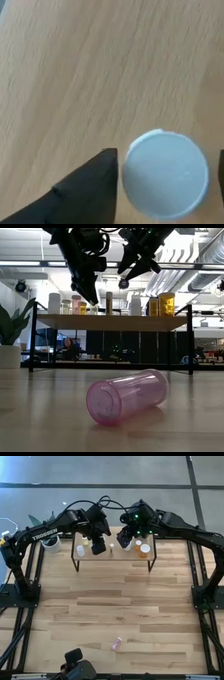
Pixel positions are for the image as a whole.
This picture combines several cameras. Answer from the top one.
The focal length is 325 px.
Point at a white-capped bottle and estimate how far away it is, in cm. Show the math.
Pixel: (164, 174)
Endpoints: (154, 219), (176, 133)
Apparent size = sqrt((176 - 154)^2 + (219 - 133)^2) = 89 px
Real size ≈ 2.6 cm
Depth = focal length * real size / apparent size = 325 * 2.6 / 89 = 9.5 cm
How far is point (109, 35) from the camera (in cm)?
17.0
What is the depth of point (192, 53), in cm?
16.3
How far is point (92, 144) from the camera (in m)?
0.162
